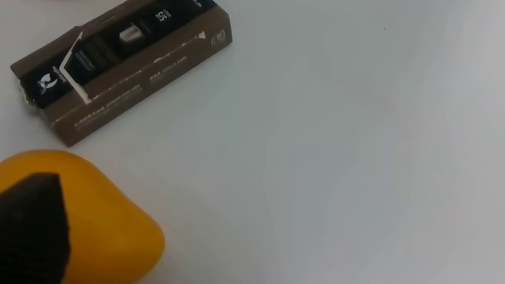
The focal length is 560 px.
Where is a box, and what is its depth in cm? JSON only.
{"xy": [129, 56], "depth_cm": 40.9}
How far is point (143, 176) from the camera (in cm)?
38.7
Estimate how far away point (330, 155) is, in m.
0.394
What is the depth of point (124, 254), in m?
0.301
